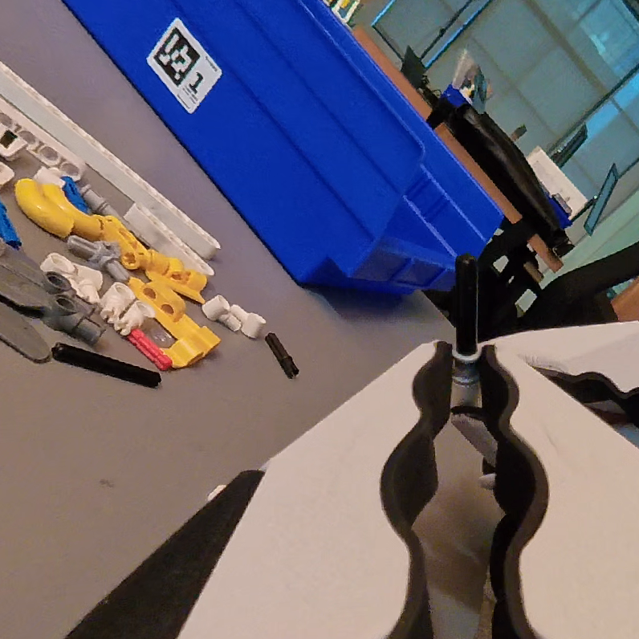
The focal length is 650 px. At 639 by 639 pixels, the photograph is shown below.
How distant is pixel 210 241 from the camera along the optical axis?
0.316m

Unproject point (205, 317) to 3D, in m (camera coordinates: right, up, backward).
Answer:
(-0.041, -0.002, -0.280)

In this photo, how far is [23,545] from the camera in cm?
15.0

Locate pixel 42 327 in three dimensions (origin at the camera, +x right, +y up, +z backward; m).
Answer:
(-0.074, -0.005, -0.209)

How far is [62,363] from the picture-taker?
7.98 inches

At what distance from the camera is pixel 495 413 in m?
0.122

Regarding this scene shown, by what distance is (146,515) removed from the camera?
17.7 cm

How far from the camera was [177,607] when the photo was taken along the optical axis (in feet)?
0.250

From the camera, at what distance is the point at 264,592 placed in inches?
3.00

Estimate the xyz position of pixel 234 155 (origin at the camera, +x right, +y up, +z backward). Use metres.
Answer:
(-0.039, 0.085, -0.391)

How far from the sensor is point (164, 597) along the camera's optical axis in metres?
0.078

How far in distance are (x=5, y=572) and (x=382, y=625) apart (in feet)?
0.334

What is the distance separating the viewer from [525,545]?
0.271 feet
